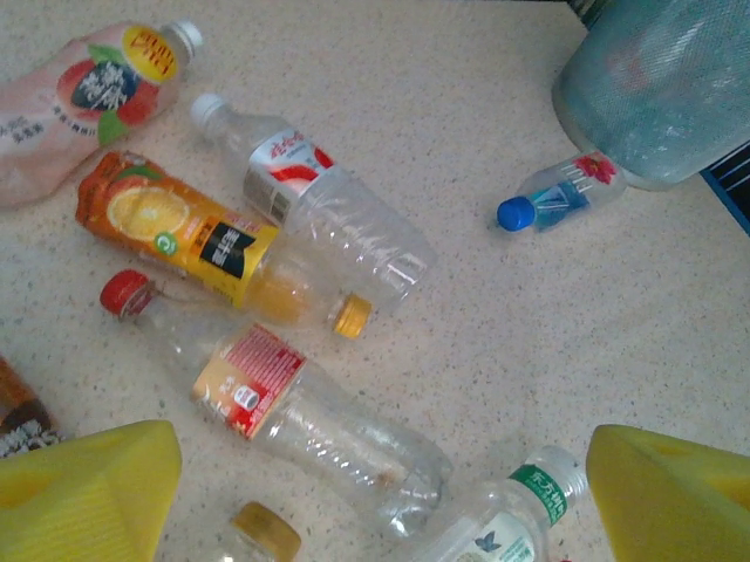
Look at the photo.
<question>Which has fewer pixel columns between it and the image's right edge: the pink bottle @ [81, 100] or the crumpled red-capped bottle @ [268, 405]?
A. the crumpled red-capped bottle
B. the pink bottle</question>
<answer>A.</answer>
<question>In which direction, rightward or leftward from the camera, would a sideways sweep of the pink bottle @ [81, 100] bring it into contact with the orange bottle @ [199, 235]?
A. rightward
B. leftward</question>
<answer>A.</answer>
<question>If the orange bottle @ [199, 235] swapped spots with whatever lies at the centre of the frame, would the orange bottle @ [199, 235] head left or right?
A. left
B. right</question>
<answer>B.</answer>
